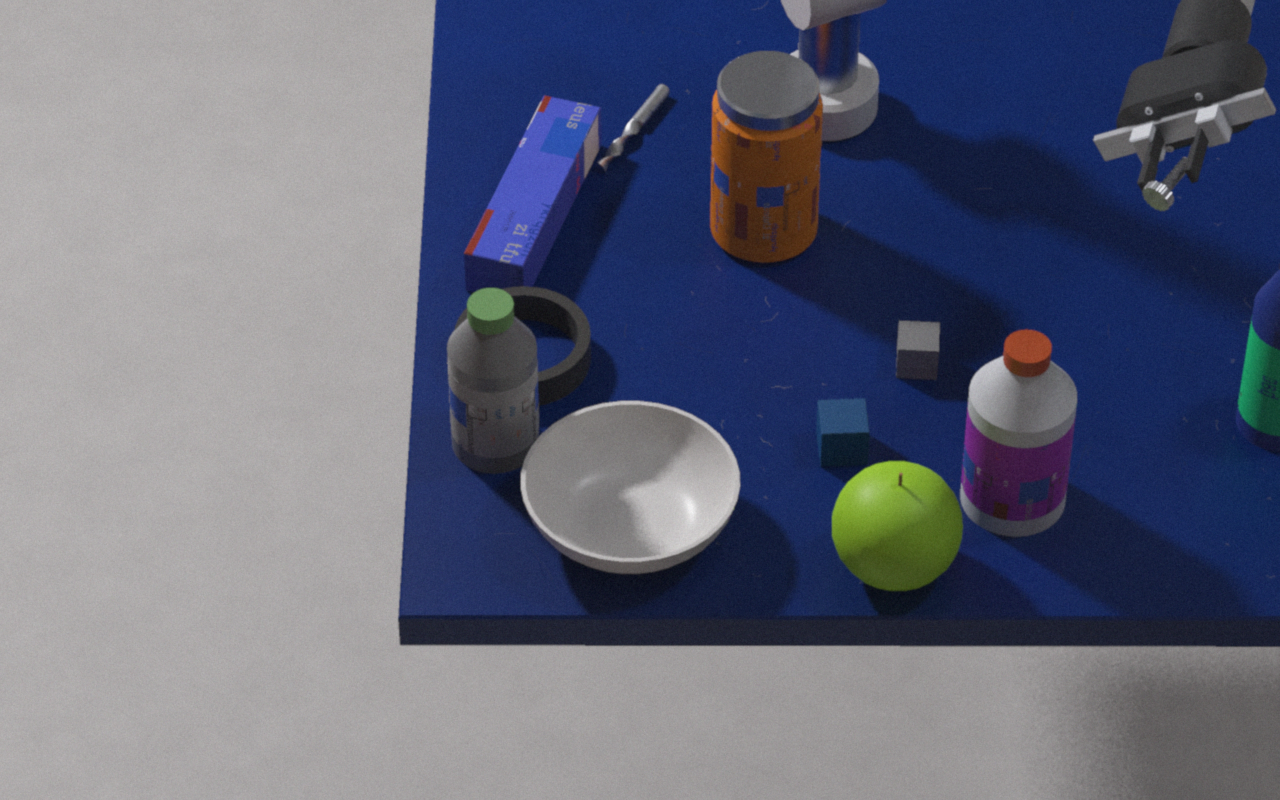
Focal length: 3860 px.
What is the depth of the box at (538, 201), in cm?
275.0
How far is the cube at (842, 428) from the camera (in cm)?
257.3
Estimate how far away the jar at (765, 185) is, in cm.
275.7
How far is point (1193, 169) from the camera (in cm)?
232.6
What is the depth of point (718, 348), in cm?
265.3
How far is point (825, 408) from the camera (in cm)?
256.9
